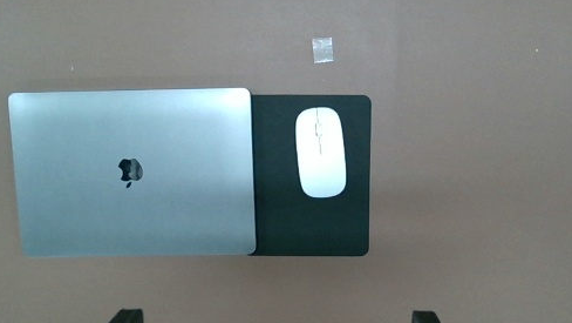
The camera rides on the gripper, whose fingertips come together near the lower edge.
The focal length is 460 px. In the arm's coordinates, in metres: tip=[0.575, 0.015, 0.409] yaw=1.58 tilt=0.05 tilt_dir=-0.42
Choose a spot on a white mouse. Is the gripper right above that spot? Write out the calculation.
White mouse: pixel (320, 150)
Spot straight below the gripper: (306, 155)
Gap right in the image ≈ 0.018 m
Gap up in the image ≈ 0.006 m
Image right, in the arm's axes = (cos(yaw), sin(yaw)) = (cos(1.58), sin(1.58)) = (-0.009, 1.000)
Image up, in the arm's axes = (-sin(yaw), cos(yaw)) = (-1.000, -0.009)
Move = gap right · image right + gap up · image up = 0.018 · (-0.009, 1.000) + 0.006 · (-1.000, -0.009) = (-0.006, 0.018) m
New position = tip + move = (0.575, 0.015) + (-0.006, 0.018) = (0.569, 0.033) m
Length of the move = √((-0.006)² + 0.018²) = 0.019 m
Lined up (within 0.02 m)? 0.019 < 0.02, so yes
